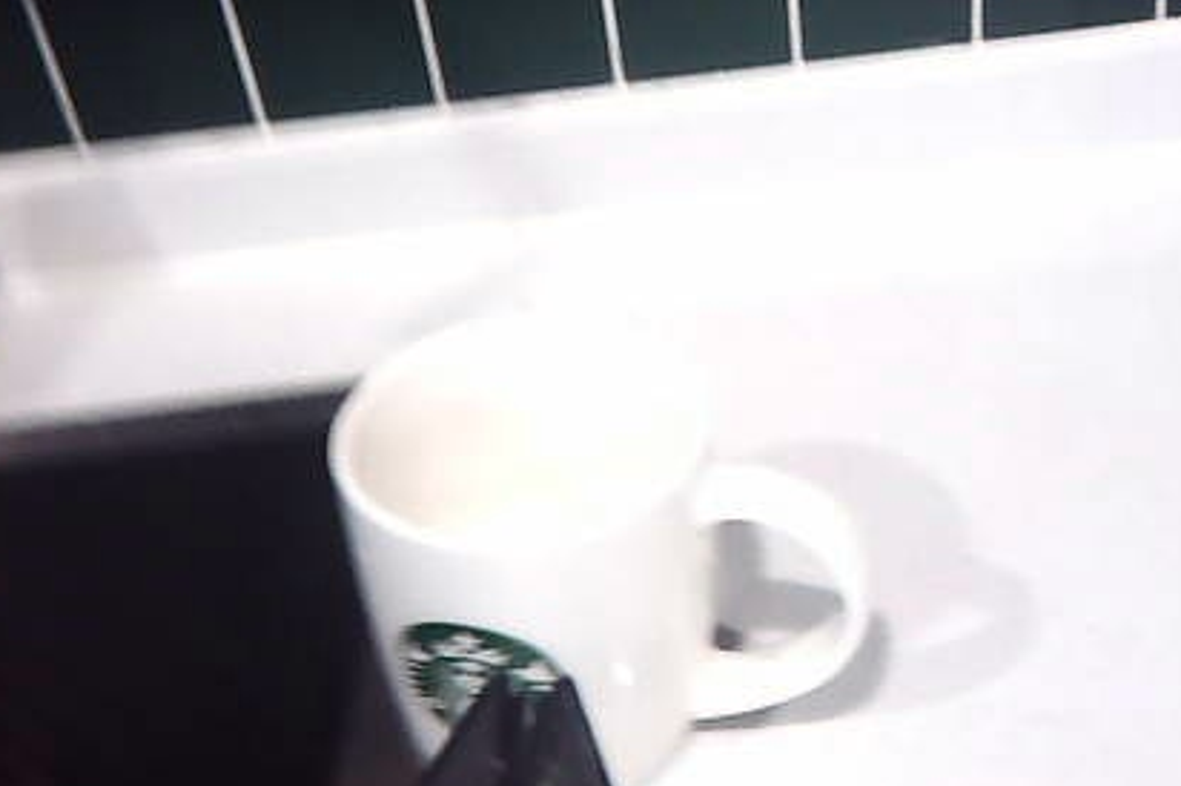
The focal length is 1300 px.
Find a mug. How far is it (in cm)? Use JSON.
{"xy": [531, 491], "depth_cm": 35.2}
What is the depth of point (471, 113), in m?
0.557
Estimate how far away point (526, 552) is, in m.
0.270
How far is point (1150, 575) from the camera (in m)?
0.361
